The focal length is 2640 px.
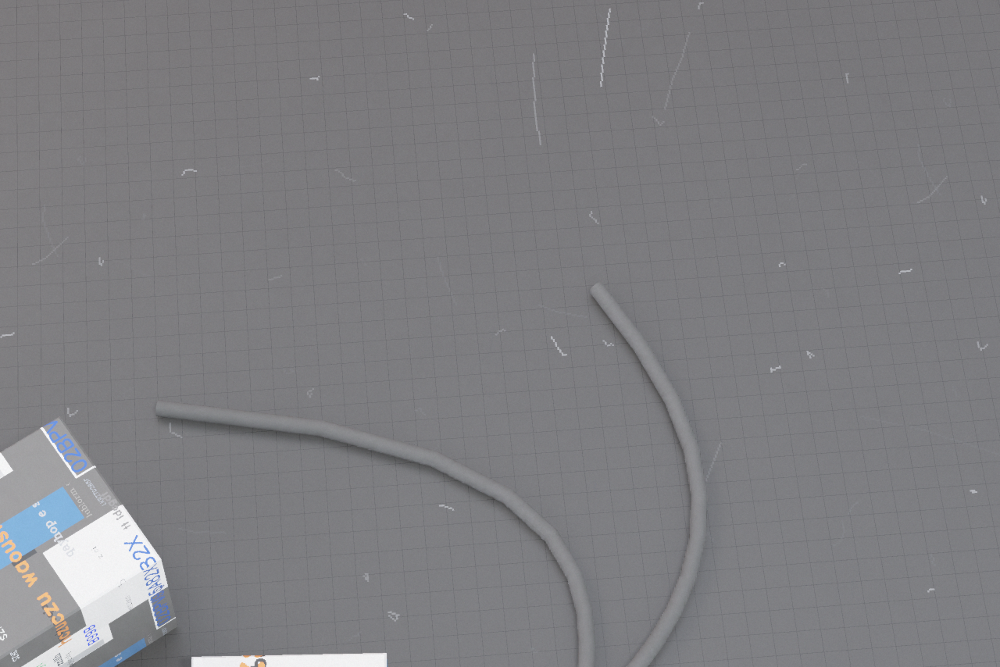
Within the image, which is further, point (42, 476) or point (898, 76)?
point (898, 76)

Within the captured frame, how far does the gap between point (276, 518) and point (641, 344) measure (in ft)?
0.53

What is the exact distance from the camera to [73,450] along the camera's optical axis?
96.3cm

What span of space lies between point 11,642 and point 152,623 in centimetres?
7.1

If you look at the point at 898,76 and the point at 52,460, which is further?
the point at 898,76

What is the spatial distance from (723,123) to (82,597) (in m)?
0.35

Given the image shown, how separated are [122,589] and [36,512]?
0.140 ft

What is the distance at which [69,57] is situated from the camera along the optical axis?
112.3cm

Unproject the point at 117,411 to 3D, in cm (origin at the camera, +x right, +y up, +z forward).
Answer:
(-15.1, -3.1, 104.4)

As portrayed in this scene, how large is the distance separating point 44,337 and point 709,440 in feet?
0.88

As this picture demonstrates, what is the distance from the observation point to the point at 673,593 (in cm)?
100.5

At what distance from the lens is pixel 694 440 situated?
3.395 ft

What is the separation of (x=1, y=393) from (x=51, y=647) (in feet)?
0.46

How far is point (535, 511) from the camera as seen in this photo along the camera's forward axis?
3.345 feet

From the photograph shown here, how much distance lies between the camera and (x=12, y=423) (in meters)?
1.04

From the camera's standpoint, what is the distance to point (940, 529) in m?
1.02

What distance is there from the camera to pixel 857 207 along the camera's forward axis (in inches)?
43.03

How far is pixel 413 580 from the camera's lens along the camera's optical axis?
1011mm

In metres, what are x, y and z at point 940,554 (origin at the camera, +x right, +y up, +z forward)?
(0.170, -0.086, 1.020)

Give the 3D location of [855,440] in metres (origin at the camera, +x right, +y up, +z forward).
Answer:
(0.141, -0.042, 1.042)
